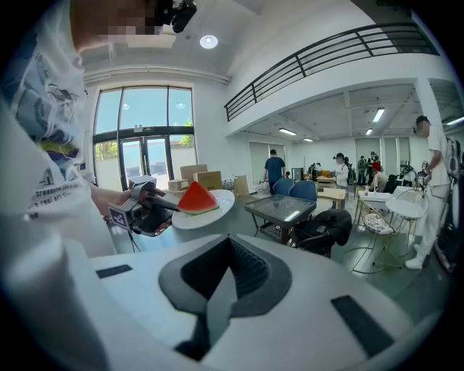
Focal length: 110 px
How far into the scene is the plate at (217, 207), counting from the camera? 23 centimetres
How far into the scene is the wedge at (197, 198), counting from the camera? 23 centimetres
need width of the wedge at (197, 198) 6 centimetres
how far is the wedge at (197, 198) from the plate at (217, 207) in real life 5 centimetres
